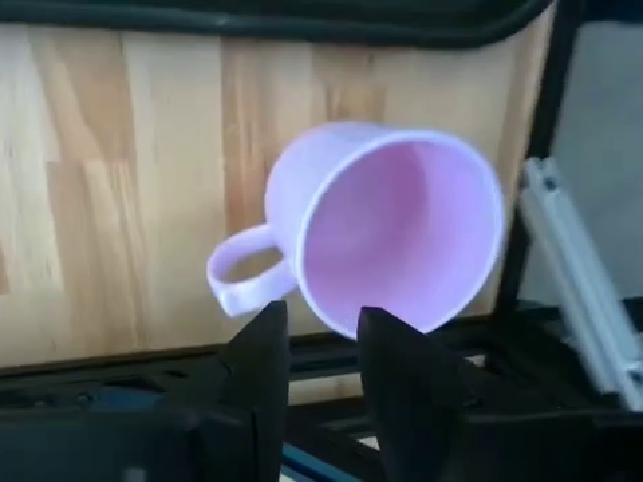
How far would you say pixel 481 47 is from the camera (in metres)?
0.25

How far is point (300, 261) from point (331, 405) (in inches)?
6.32

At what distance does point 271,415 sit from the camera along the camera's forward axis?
74mm

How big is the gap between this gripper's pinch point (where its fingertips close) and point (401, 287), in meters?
0.14

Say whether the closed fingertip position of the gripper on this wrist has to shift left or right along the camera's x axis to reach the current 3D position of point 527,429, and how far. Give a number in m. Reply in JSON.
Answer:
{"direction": "right", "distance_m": 0.020}

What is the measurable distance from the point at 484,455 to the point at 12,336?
0.26 metres

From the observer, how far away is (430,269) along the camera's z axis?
0.23 m

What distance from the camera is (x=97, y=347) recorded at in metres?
0.25

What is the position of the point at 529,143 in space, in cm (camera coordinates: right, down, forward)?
(13.0, -6.1, 28.4)

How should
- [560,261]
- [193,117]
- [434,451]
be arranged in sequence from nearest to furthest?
[434,451] < [193,117] < [560,261]

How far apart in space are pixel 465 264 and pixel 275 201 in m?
0.10

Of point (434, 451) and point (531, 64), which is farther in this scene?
point (531, 64)

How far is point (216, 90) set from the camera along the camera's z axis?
22.3 centimetres

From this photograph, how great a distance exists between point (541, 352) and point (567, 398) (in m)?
0.04

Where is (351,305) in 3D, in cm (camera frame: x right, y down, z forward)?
(1.4, 3.2, 21.7)

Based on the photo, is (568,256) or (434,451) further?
(568,256)

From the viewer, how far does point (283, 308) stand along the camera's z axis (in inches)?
4.03

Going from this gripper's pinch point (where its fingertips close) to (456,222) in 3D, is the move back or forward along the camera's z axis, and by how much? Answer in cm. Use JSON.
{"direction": "forward", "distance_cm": 11.3}

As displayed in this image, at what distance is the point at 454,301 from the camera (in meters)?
0.21

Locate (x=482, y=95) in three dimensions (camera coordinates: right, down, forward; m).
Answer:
(0.097, -0.088, 0.270)

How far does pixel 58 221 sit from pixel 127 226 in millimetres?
35

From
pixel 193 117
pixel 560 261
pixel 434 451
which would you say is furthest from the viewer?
pixel 560 261

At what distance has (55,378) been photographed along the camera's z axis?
0.766 ft

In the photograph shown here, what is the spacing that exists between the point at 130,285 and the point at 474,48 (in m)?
0.24

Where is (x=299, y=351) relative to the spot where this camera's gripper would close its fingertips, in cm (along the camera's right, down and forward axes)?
(-1.5, 4.9, 16.3)

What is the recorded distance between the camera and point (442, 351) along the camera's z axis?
3.12 inches

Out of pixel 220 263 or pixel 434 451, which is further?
pixel 220 263
